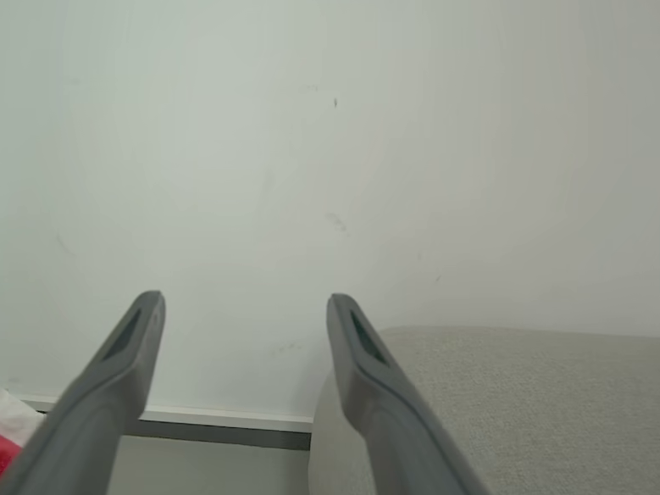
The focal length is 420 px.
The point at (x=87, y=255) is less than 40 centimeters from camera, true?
No
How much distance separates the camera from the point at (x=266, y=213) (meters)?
0.612 meters
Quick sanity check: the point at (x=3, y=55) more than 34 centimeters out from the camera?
Yes
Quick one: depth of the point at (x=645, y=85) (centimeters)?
61.4 centimeters
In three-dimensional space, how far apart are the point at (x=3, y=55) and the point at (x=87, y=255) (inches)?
11.8 inches
